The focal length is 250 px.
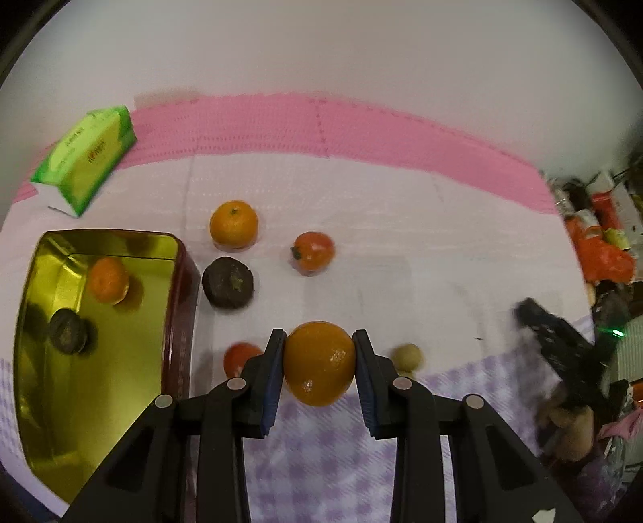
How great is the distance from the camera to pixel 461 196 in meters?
0.300

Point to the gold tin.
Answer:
(48, 402)

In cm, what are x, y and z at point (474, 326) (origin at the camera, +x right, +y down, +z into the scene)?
(16.3, 5.6, 22.3)

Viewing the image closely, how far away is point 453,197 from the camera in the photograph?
29.3cm

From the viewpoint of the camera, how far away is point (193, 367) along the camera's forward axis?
0.160 meters

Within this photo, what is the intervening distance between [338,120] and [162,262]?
0.293 metres

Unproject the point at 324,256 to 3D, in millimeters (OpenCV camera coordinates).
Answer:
(4, -14, 195)

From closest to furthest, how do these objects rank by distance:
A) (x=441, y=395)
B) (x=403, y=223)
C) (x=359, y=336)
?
1. (x=359, y=336)
2. (x=441, y=395)
3. (x=403, y=223)

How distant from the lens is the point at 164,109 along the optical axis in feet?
0.859

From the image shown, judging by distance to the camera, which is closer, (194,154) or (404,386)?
(404,386)

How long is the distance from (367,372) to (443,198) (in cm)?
28.3

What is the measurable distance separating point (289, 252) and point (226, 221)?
0.061m

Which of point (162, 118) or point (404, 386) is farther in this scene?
point (162, 118)

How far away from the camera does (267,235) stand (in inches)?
8.44

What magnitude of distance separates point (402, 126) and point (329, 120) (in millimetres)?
128

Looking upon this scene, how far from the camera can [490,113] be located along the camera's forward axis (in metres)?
0.330

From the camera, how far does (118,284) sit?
14.5 centimetres

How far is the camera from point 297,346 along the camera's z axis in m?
0.099
